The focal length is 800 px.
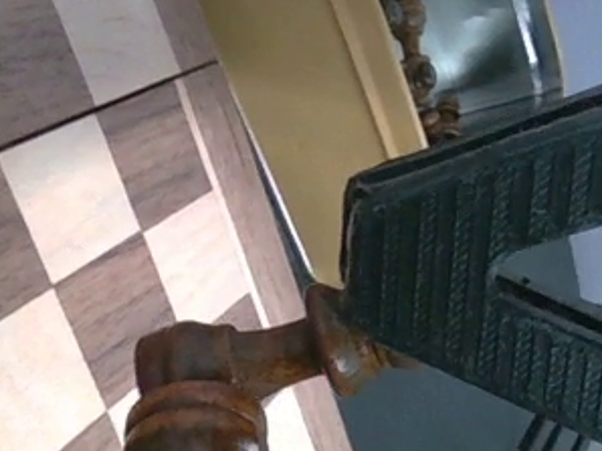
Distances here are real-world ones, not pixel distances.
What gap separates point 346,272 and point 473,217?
1.5 centimetres

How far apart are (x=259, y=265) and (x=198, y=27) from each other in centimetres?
6.5

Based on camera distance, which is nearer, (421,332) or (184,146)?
(421,332)

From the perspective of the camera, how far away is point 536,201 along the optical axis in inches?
3.25

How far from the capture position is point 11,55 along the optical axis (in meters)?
0.157

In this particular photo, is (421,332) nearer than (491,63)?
Yes

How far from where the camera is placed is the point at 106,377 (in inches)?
6.45

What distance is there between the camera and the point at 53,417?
150 mm

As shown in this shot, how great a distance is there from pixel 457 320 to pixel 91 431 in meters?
0.099

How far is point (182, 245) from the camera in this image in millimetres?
193

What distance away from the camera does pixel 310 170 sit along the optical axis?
0.869 ft

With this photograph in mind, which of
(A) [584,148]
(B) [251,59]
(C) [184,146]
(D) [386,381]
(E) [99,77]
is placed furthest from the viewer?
(D) [386,381]

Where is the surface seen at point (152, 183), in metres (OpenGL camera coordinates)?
(-0.035, 0.010, -0.187)

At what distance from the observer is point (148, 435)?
0.089 meters

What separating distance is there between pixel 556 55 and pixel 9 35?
0.985 ft

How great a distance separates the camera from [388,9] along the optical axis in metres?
0.359

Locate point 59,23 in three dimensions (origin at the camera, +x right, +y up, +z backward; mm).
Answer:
(-52, 43, -170)

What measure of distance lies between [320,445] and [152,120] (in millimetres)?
107

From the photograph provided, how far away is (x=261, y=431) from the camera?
0.310ft

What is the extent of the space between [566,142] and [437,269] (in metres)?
0.017

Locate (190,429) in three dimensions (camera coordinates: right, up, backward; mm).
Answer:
(-13, -23, -88)

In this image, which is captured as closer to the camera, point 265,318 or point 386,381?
point 265,318

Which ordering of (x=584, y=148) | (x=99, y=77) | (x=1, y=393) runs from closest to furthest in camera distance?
(x=584, y=148)
(x=1, y=393)
(x=99, y=77)
